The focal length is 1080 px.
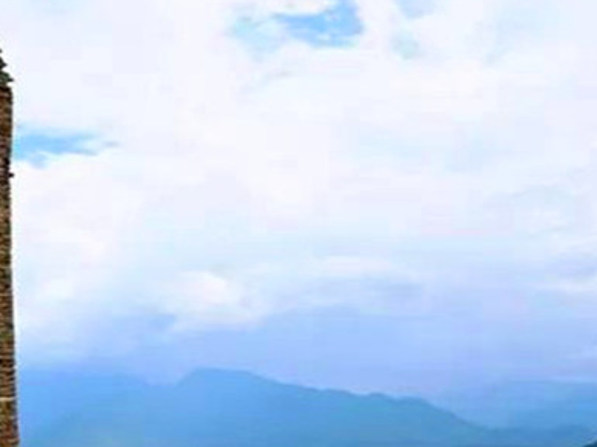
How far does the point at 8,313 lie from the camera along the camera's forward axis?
502 inches

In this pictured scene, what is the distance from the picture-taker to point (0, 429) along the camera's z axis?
490 inches

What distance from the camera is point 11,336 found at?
12765mm

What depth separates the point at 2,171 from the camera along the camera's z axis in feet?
42.6
